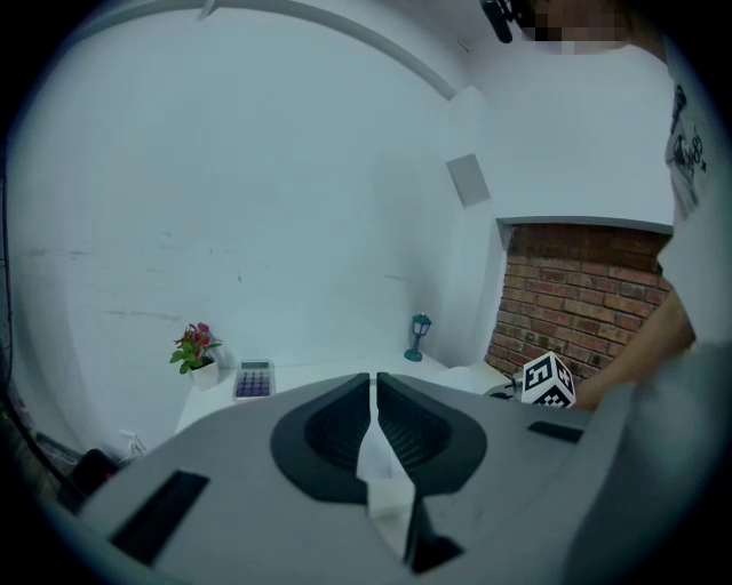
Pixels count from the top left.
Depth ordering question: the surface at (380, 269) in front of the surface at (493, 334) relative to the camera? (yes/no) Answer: Yes.
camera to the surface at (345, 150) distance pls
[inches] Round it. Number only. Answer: 18
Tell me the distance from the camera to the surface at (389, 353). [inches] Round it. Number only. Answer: 26
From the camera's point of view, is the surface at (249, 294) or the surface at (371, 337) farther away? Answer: surface at (371, 337)
